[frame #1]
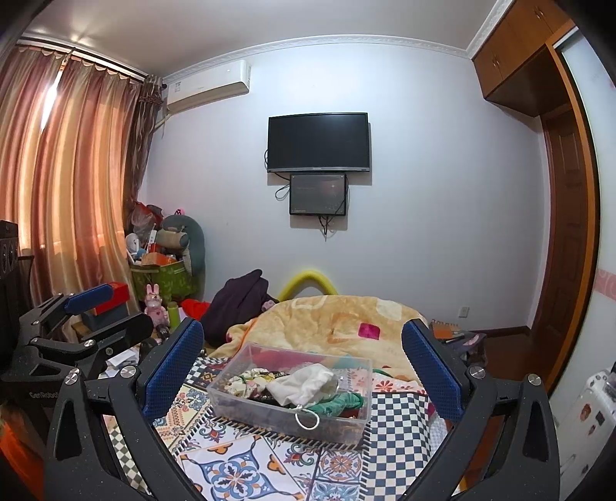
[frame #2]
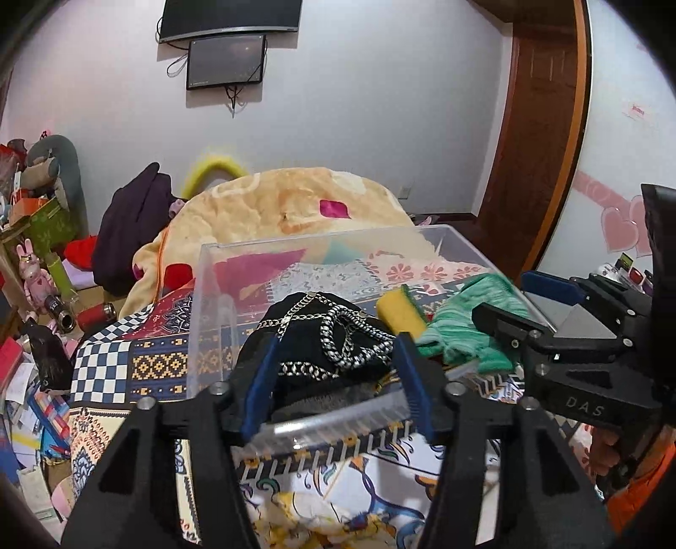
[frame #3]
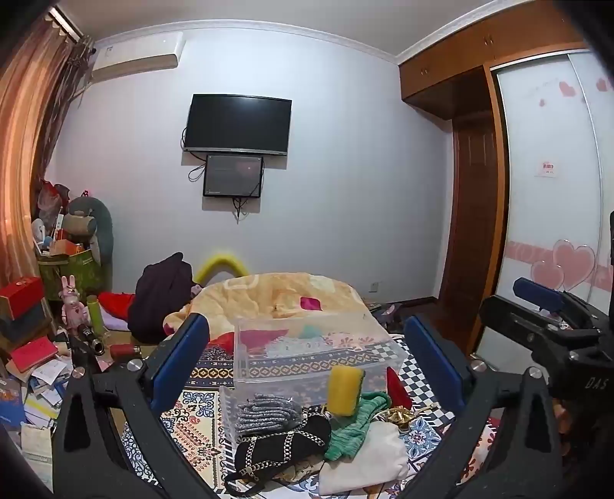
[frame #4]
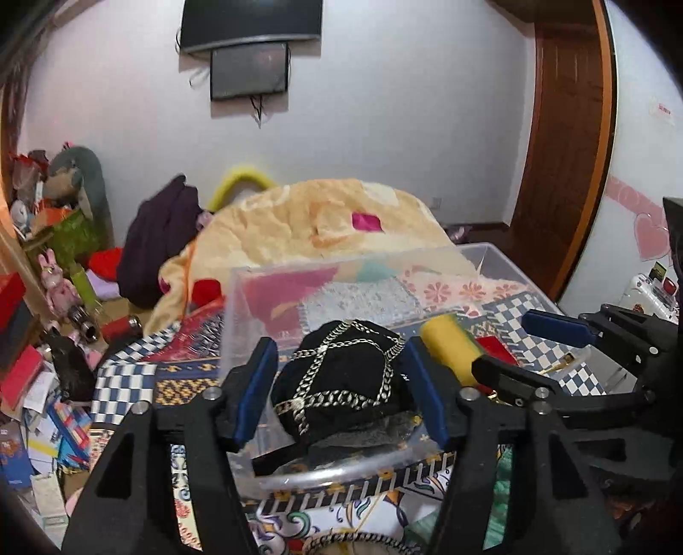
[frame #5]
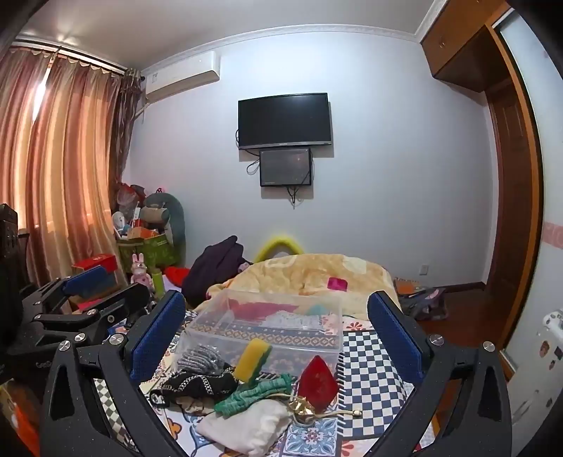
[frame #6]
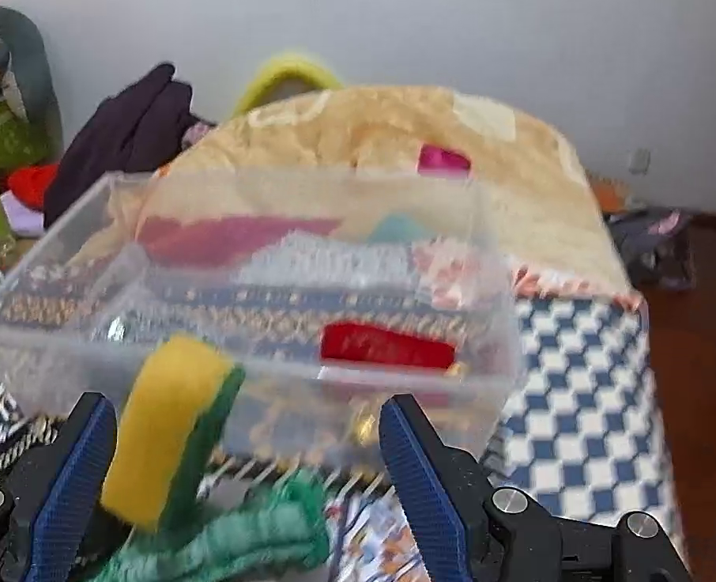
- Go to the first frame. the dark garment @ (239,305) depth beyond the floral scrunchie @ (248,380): 0.68 m
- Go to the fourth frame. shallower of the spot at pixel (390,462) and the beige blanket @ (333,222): the spot at pixel (390,462)
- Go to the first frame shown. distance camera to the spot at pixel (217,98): 1.69 m
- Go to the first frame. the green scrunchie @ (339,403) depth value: 0.28 m
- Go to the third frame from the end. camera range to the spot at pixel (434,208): 1.80 m
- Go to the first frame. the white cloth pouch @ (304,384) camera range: 0.31 m
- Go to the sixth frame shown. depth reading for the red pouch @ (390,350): 0.26 m
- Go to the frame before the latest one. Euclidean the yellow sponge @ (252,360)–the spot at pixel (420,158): 1.86 m
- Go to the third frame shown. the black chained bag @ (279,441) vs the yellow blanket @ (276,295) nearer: the black chained bag
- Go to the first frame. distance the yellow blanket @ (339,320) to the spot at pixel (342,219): 0.91 m
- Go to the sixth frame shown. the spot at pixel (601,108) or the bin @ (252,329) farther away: the spot at pixel (601,108)
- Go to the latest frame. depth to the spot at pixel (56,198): 0.79 m
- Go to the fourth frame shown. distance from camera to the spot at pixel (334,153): 1.39 m
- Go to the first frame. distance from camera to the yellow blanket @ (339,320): 0.91 m
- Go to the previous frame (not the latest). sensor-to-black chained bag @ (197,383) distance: 0.23 m
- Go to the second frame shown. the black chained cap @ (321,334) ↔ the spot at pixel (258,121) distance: 1.41 m
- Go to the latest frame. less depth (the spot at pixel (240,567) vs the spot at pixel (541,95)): the spot at pixel (240,567)
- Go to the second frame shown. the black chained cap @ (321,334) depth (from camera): 0.15 m
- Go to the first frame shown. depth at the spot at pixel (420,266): 1.59 m
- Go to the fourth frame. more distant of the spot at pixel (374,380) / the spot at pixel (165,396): the spot at pixel (165,396)
